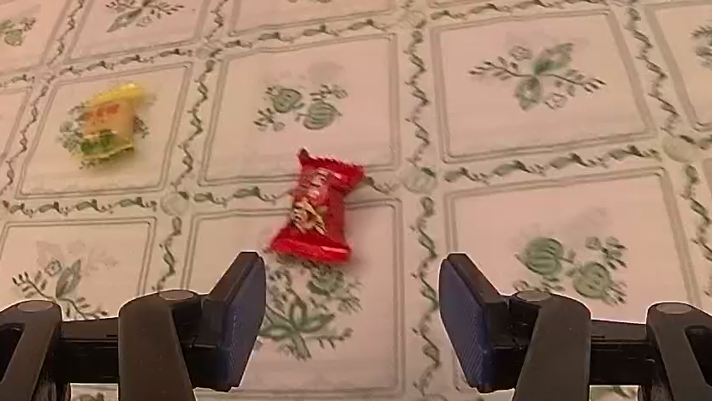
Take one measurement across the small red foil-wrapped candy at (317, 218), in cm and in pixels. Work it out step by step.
Real size ~ 3.9 cm
Endpoints: (305, 261), (334, 159)
Size in the image = sqrt((334 - 305)**2 + (261 - 159)**2) = 106 px
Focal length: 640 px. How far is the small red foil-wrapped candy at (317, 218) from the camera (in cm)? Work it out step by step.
Depth = focal length * real size / size in the image = 640 * 3.9 / 106 = 23.5 cm
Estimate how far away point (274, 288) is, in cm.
22.7
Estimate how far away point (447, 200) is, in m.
0.235
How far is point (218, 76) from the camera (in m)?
0.302
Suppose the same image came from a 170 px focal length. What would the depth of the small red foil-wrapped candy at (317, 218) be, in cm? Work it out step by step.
Depth = focal length * real size / size in the image = 170 * 3.9 / 106 = 6.3 cm
